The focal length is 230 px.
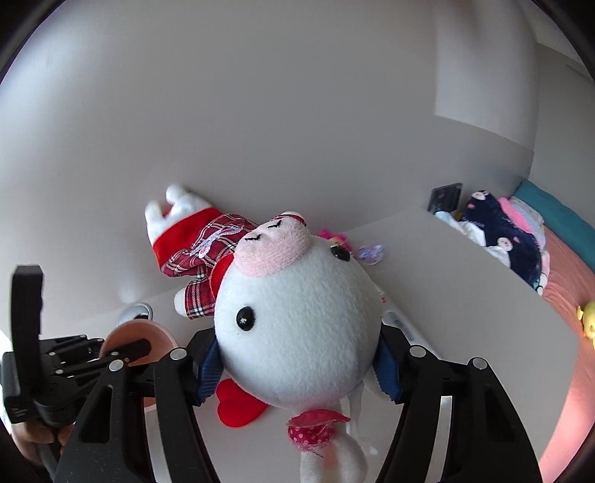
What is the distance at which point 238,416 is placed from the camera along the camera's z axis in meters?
0.150

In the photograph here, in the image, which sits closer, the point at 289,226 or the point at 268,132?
the point at 289,226

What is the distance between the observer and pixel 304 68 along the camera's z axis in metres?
0.203

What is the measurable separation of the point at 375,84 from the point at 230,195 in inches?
10.27

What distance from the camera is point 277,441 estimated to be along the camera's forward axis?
0.476 feet

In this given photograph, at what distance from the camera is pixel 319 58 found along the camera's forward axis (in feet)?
0.662

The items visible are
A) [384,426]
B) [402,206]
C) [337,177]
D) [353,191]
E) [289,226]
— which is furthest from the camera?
[402,206]

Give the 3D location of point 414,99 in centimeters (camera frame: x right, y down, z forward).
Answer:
(20.3, -26.5, 29.2)

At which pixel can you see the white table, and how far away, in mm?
(465,297), 255 mm

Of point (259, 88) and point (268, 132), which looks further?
point (268, 132)

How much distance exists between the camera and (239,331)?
83 millimetres

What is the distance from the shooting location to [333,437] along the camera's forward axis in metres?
0.077

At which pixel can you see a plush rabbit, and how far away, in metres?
[298, 316], 0.081 metres

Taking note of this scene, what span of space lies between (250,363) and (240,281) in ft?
0.110

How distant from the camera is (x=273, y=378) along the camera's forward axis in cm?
7.6

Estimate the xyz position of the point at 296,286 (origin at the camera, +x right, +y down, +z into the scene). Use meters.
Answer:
(0.000, 0.013, 0.086)

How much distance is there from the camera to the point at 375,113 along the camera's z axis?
0.280 metres

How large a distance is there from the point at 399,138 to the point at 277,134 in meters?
0.223

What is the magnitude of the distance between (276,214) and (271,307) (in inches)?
9.22
